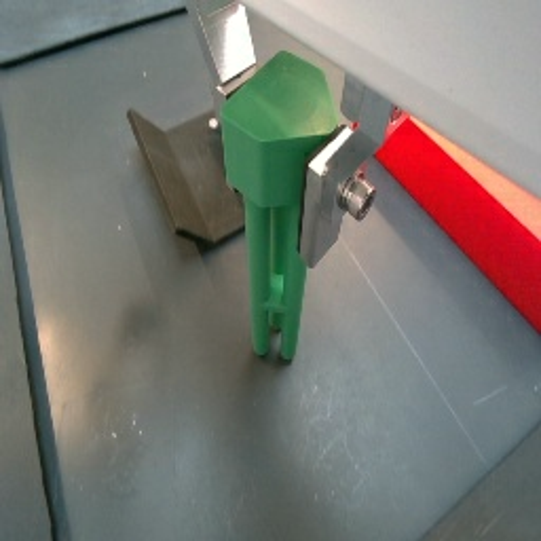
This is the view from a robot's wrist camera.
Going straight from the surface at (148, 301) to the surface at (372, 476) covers 18.6cm.
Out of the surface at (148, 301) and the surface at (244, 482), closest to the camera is the surface at (244, 482).
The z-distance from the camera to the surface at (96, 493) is 20.3cm.
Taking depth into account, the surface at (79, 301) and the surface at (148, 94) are 19.9cm apart.
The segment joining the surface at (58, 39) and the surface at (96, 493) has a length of 39.2cm.
